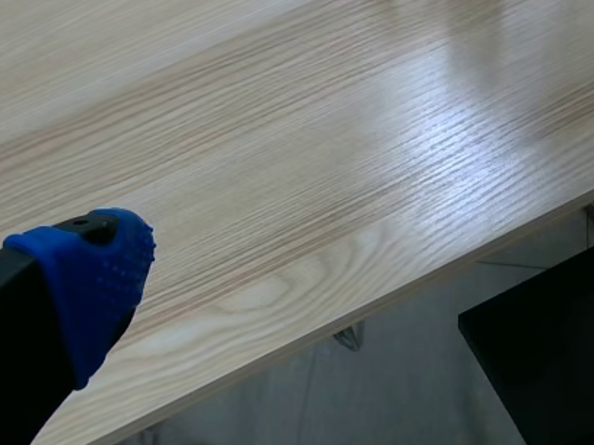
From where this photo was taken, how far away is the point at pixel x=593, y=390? 43.1 cm
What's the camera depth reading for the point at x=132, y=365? 27.9 cm
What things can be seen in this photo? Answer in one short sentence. There is a light wood-grain tabletop, a blue and black gripper finger, a dark flat-edged object and a grey floor.
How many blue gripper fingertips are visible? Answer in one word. One
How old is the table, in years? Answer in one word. Unknown
